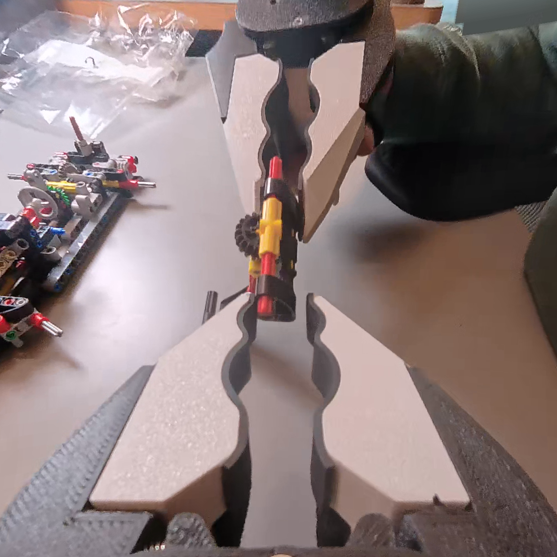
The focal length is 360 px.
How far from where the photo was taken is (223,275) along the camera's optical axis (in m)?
0.275

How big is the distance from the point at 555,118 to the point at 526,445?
0.872 ft

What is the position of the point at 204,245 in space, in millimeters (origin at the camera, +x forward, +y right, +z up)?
(299, -59, 22)

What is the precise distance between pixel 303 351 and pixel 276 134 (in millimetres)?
125

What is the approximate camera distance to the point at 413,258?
28.7 centimetres

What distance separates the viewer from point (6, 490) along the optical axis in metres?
0.164

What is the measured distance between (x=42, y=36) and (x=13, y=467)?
58.0 centimetres

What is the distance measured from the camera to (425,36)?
0.936 ft

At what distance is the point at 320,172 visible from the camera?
16.6 cm

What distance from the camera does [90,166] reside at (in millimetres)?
353

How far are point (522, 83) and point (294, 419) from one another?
0.999 ft

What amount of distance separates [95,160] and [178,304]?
0.588 ft

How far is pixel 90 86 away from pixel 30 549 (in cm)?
53.6

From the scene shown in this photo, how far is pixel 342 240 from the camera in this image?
0.998ft

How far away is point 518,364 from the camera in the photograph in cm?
21.4

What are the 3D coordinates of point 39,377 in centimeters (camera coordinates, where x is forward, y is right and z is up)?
(21.0, -14.2, -6.1)

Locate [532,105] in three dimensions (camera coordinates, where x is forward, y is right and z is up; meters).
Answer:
(0.305, 0.200, 0.131)

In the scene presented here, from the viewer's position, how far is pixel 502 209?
330 mm
